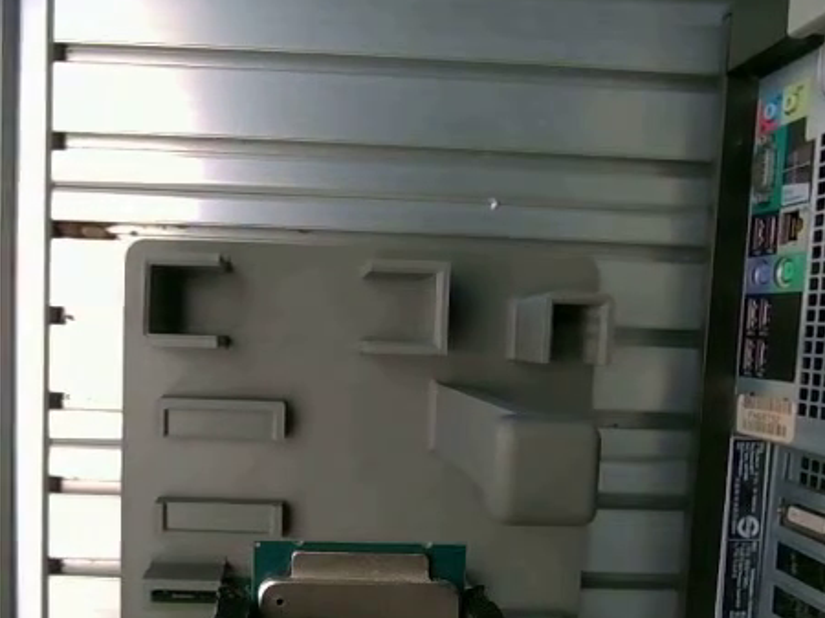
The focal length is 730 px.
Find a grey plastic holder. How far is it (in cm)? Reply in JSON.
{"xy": [536, 332], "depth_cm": 30.4}
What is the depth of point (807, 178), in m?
0.285
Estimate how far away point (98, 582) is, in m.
0.346
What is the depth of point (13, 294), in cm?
33.7
